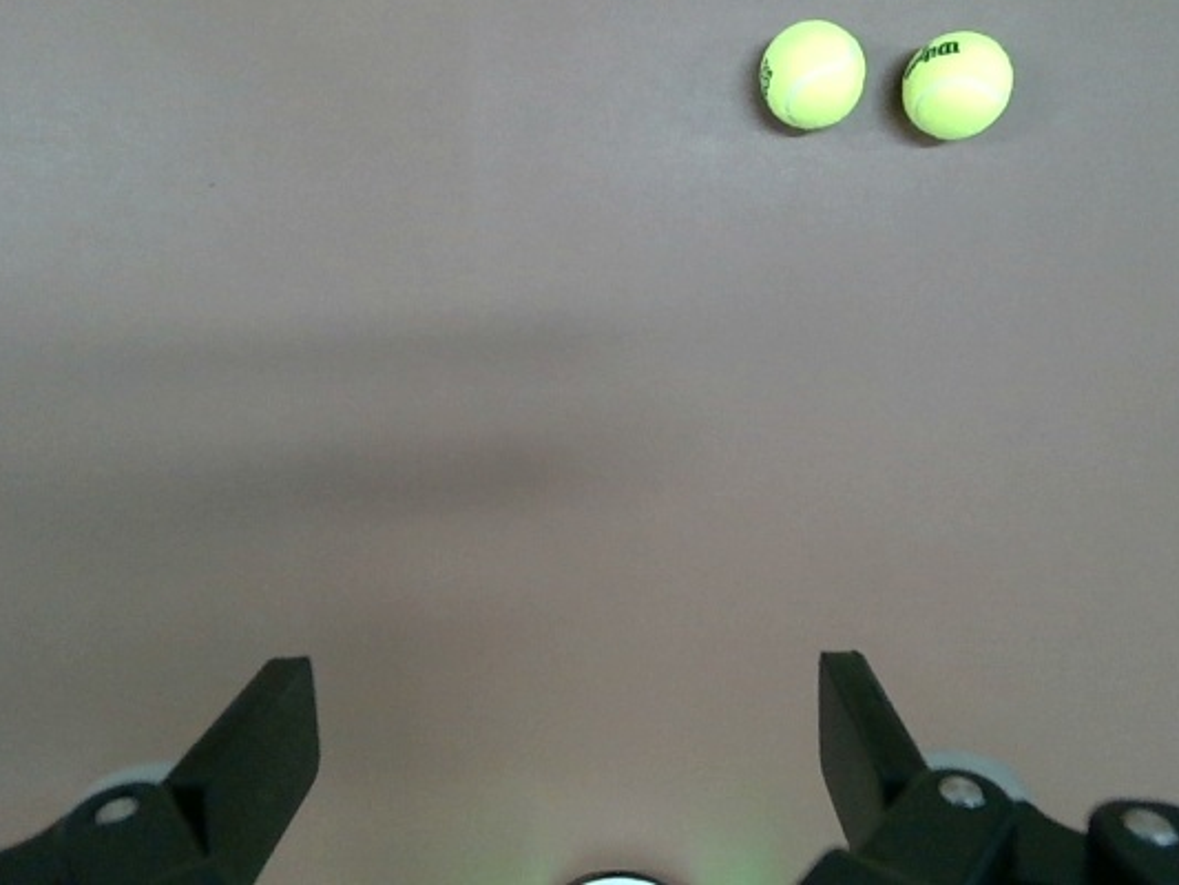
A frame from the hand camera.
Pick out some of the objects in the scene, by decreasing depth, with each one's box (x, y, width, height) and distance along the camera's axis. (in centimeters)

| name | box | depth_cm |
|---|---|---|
| yellow tennis ball | [902, 31, 111, 111] | 53.6 |
| yellow tennis ball | [759, 20, 108, 111] | 53.3 |

